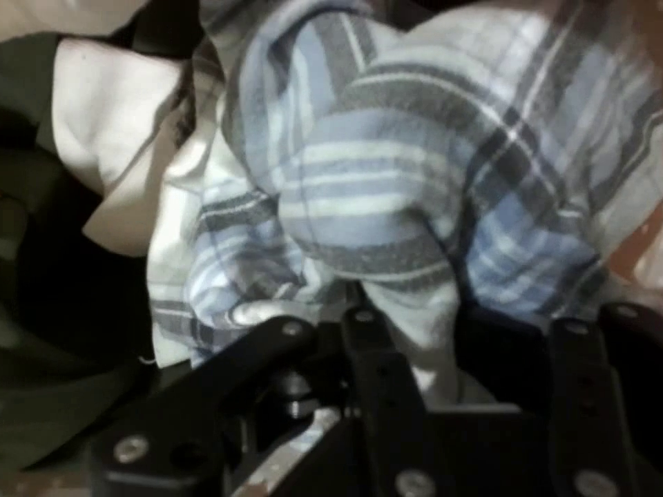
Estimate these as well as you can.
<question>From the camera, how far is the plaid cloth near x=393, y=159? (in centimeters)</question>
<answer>12.1</answer>
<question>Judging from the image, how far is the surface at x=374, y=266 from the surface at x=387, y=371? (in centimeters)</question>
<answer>3.2</answer>
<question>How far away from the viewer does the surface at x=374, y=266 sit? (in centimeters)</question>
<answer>12.5</answer>
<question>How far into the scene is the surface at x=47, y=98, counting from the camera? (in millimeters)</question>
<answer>242</answer>
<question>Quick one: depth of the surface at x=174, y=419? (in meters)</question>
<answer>0.089</answer>
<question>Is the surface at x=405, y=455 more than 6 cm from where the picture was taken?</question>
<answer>Yep</answer>
